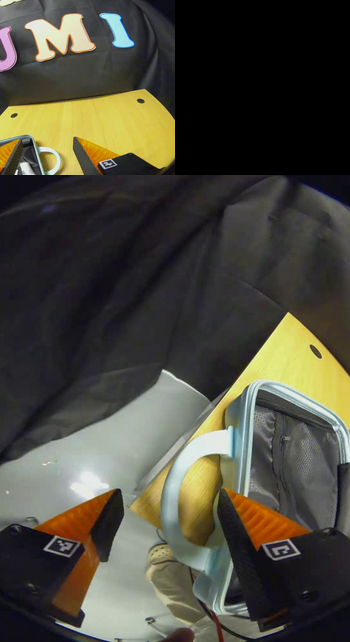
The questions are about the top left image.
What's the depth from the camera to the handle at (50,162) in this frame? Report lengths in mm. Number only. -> 274
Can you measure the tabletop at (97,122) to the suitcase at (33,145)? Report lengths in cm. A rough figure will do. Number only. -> 33
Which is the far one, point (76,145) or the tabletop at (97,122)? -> tabletop at (97,122)
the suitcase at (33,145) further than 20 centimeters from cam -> Yes
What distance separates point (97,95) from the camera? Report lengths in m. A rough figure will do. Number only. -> 0.74
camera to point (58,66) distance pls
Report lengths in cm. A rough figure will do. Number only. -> 60
